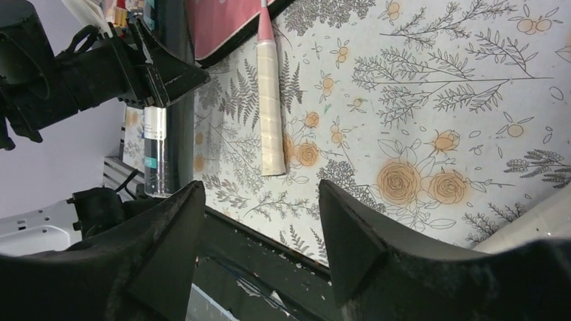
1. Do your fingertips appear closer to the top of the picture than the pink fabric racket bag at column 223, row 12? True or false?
False
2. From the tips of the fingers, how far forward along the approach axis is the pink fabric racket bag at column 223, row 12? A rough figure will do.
14 in
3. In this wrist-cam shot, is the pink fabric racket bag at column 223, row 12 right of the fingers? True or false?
False
